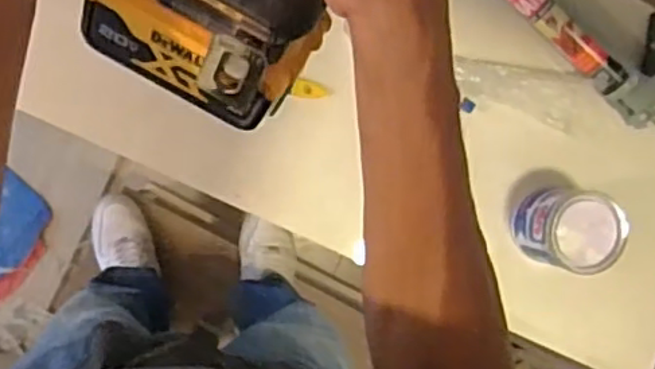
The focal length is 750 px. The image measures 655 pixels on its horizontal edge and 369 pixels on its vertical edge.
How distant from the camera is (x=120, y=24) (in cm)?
37.4

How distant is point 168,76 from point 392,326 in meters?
0.179

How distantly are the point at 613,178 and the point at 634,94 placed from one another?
13.1 centimetres

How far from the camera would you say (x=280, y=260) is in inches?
55.60

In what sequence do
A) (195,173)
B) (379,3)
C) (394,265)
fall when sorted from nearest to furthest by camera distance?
(379,3) → (394,265) → (195,173)

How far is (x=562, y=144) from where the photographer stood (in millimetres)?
1049

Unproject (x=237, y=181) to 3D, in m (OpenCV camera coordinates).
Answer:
(-0.117, -0.004, 0.973)

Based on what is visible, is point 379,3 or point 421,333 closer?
point 379,3

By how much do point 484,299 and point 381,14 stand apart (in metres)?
0.165

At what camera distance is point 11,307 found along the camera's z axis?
176.8 centimetres

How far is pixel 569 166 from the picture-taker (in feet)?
3.477

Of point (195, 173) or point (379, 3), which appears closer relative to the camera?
point (379, 3)

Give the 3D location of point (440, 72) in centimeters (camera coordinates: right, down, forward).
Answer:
(5.0, -5.0, 33.1)

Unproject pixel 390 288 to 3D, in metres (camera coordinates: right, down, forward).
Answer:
(0.034, 0.056, 0.396)

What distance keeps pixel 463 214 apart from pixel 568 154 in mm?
735

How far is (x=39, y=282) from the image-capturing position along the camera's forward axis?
5.907 ft

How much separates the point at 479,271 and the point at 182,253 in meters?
1.095

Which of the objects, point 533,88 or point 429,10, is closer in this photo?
point 429,10

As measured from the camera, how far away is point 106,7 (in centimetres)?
36.6

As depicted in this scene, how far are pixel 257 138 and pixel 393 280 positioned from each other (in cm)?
59.2

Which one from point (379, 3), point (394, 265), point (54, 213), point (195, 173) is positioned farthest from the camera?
point (54, 213)

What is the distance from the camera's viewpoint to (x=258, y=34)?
35.4 centimetres

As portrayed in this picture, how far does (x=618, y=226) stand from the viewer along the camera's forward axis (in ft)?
3.046
